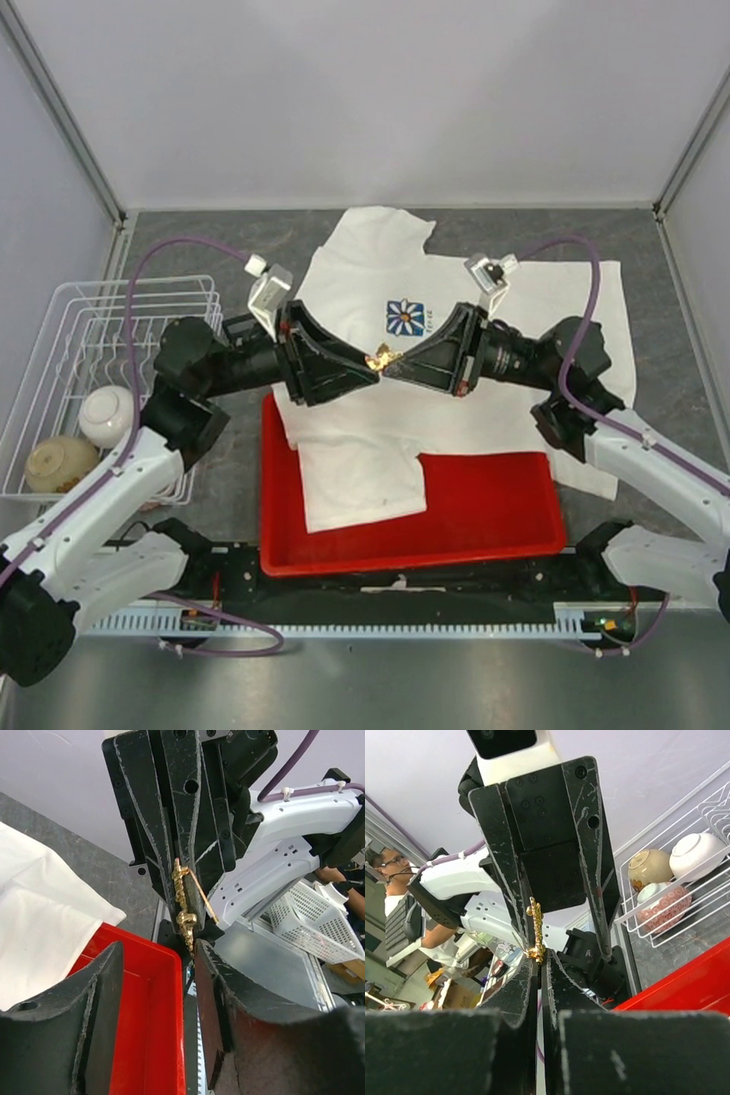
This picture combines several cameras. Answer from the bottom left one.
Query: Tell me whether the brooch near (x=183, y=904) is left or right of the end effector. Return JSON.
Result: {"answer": "right"}
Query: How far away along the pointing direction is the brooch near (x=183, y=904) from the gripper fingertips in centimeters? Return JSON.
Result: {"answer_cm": 1.4}
